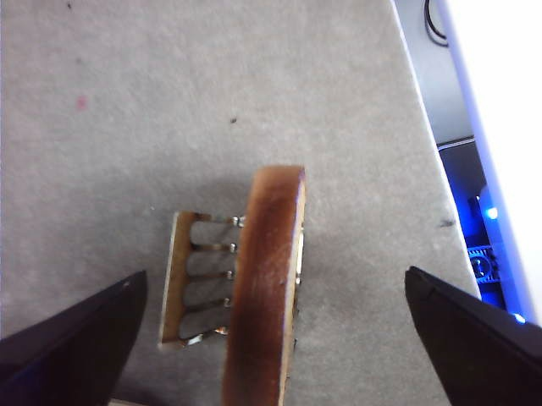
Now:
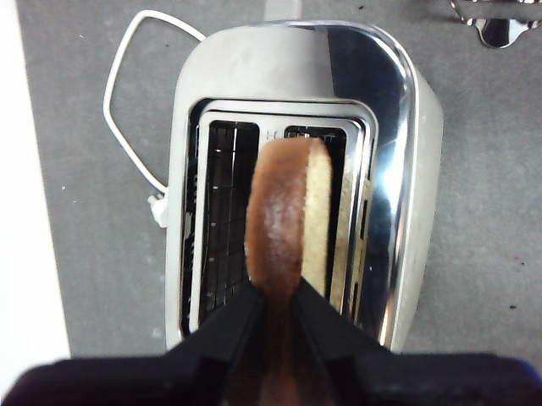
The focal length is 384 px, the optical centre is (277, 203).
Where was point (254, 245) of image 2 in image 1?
moved
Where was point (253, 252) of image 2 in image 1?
moved
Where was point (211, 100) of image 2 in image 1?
out of view
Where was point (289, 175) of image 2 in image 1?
moved
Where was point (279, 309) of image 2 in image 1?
moved
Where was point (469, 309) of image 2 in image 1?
out of view
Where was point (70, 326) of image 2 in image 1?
out of view
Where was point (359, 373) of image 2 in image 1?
on the gripper
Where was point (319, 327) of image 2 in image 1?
on the gripper
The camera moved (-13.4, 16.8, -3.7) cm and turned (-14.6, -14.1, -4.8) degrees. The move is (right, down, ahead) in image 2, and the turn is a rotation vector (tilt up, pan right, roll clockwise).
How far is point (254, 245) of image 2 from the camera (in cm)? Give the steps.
In image 1: it moved, so can't triangulate
Depth ≈ 10.7 cm
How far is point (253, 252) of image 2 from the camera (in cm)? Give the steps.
In image 1: it moved, so can't triangulate
Depth ≈ 10.7 cm
